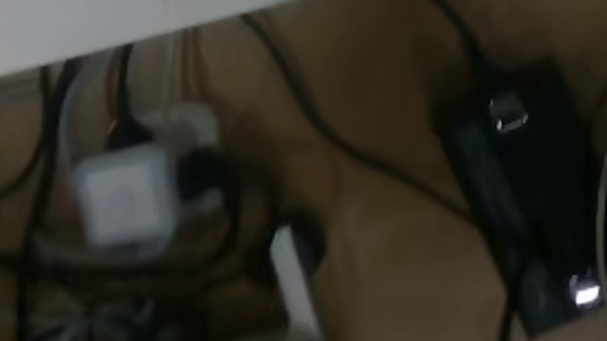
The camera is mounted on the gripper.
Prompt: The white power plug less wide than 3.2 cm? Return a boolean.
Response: false

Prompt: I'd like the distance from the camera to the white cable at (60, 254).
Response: 98.2 cm

